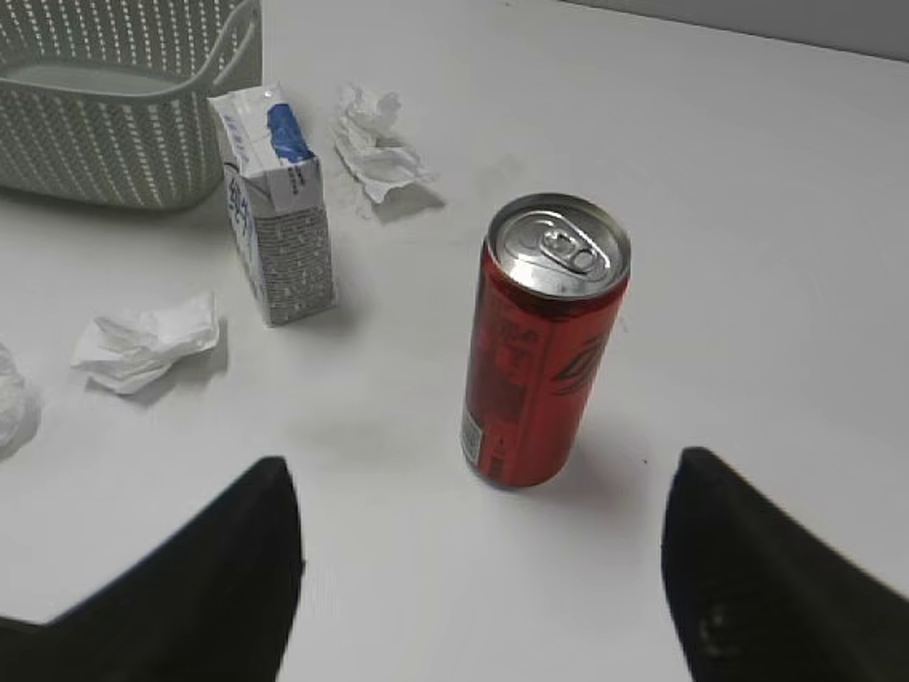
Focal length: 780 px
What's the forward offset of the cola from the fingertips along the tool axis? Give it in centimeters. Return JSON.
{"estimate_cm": 15.9}
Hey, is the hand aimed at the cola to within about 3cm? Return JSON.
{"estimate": false}
